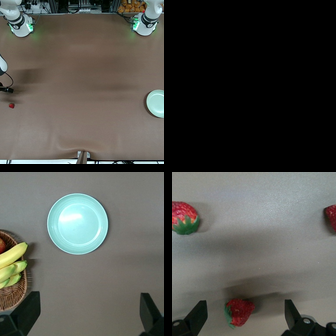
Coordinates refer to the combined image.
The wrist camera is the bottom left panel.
the mint-green plate seen at [77, 223] horizontal offset from tool tip = left by 72 millimetres
the mint-green plate seen at [77, 223] vertical displacement from gripper boresight, wrist camera = up by 74 millimetres
tool tip to the mint-green plate seen at [77, 223] along axis = 415 millimetres
